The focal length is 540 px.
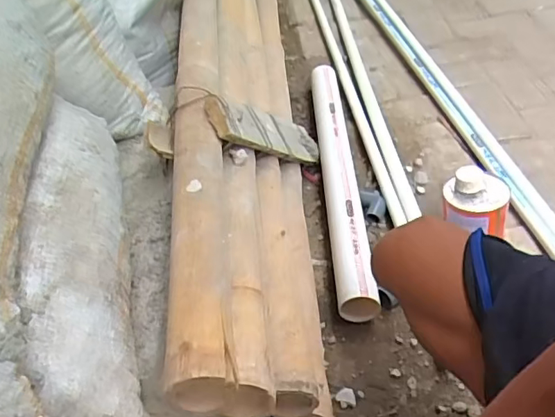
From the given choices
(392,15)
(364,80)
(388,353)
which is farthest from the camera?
(392,15)

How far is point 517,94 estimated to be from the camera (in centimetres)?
117.7

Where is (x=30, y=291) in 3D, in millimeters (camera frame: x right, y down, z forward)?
(-219, 73, 476)

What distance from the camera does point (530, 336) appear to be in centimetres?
44.4

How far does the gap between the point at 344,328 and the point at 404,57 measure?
82.1cm

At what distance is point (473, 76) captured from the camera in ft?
4.059

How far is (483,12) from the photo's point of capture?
1.483 m

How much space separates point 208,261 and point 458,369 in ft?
0.877

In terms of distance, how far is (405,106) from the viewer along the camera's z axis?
1159 mm

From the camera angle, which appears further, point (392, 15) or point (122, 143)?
point (392, 15)

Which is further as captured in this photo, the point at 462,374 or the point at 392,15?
the point at 392,15

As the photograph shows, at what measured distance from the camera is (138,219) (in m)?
0.729

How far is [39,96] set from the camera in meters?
0.537

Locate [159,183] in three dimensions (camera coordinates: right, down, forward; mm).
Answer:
(-172, -37, 785)

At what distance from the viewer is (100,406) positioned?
0.480m

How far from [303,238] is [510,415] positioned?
0.520m

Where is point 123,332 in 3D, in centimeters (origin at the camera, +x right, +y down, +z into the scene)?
(-15.1, 12.2, 52.7)

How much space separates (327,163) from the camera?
1057 millimetres

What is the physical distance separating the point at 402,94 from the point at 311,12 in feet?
1.902

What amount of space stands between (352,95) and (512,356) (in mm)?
905

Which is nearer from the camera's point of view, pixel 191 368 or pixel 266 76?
pixel 191 368

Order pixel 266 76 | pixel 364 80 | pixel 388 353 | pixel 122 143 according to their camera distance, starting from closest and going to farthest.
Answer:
pixel 388 353 < pixel 122 143 < pixel 266 76 < pixel 364 80

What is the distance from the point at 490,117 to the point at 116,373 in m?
0.922
